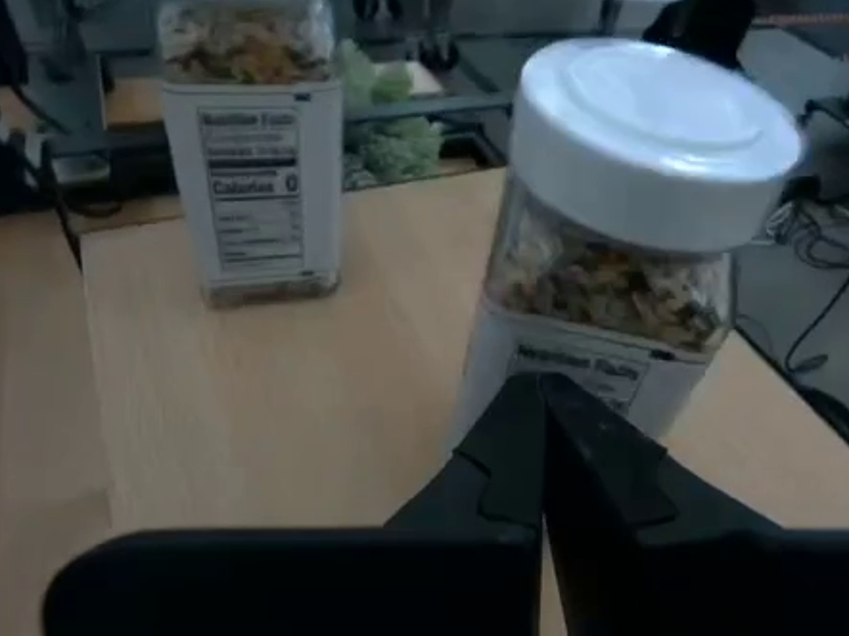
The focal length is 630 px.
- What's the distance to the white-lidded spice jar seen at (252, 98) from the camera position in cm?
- 14.7 cm.
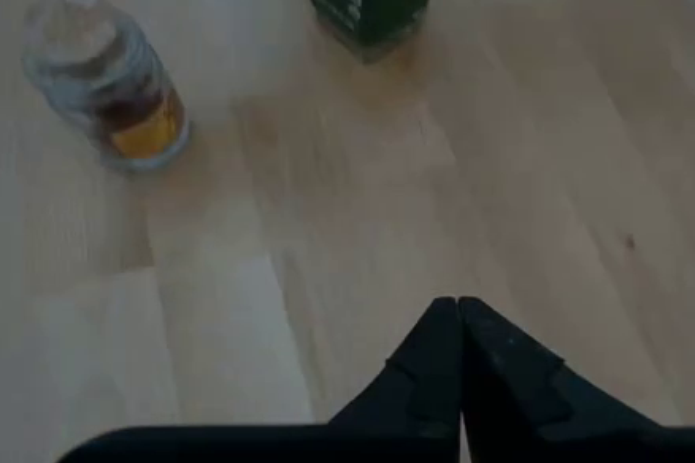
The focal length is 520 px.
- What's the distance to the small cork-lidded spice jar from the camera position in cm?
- 16.3 cm.
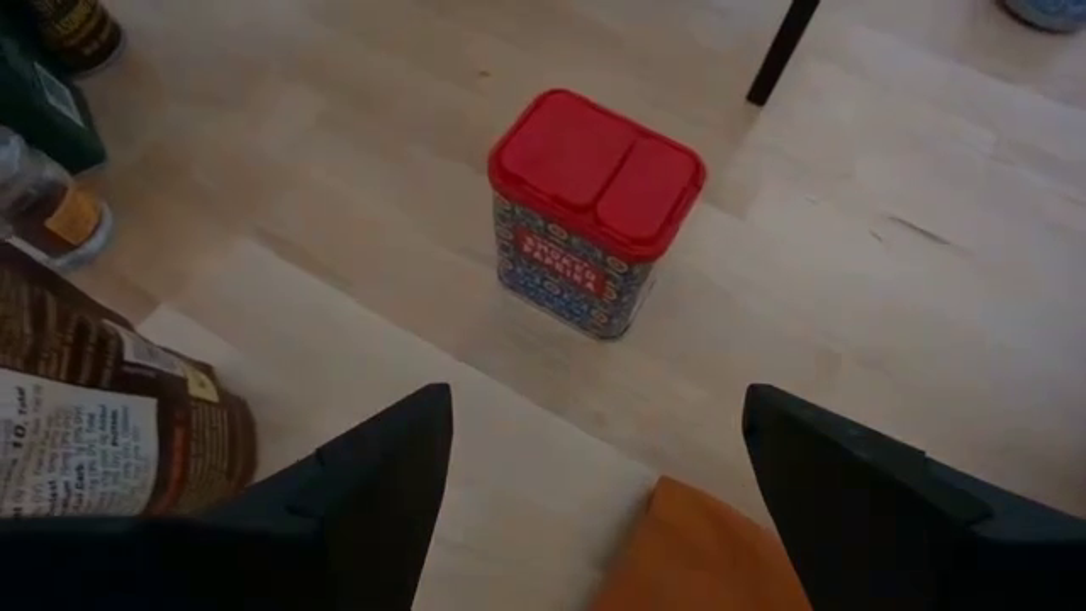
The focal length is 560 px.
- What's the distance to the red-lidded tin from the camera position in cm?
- 18.1 cm.
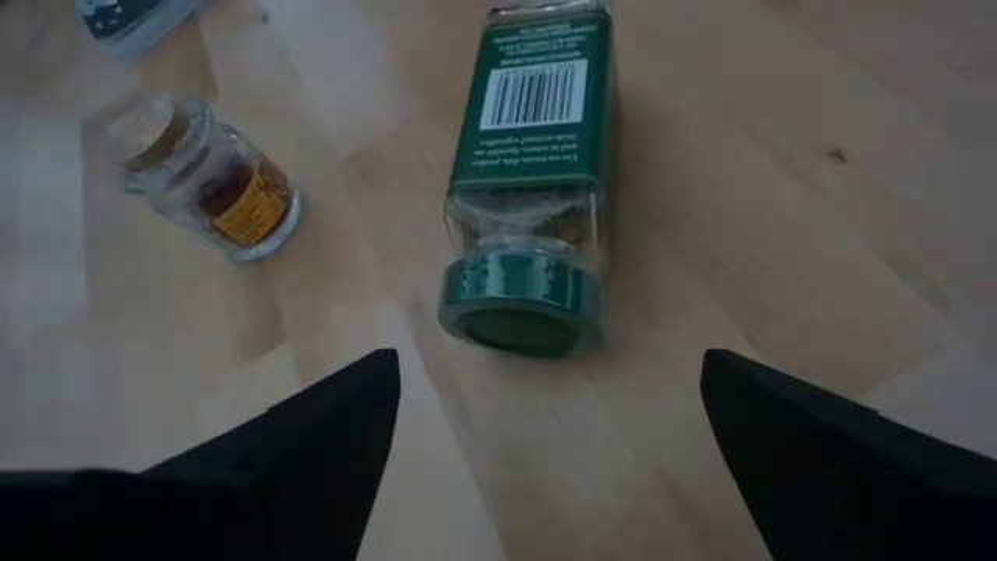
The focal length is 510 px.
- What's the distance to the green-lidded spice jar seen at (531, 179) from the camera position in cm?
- 12.5 cm.
